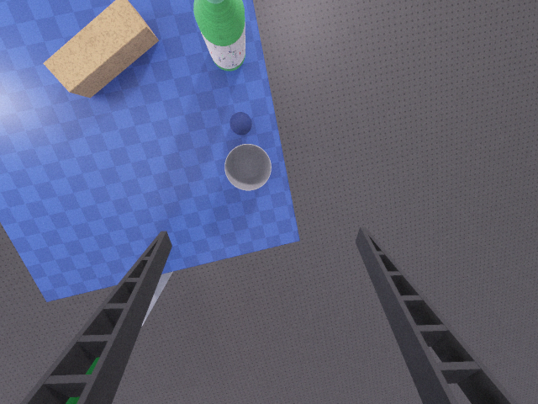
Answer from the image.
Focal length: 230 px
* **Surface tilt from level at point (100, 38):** 0 deg
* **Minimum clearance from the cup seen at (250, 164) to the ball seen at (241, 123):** 2.0 cm
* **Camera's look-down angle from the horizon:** 74 deg
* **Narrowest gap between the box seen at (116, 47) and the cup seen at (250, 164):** 22.9 cm
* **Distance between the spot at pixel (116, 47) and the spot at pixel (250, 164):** 29.0 cm
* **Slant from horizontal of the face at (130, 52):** 90 deg
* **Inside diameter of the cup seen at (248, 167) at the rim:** 8.3 cm
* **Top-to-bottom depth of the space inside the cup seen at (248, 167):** 6.7 cm
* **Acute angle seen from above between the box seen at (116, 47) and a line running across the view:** 36 deg
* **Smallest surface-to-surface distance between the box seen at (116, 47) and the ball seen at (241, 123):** 18.1 cm
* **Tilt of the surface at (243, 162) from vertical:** 90 deg
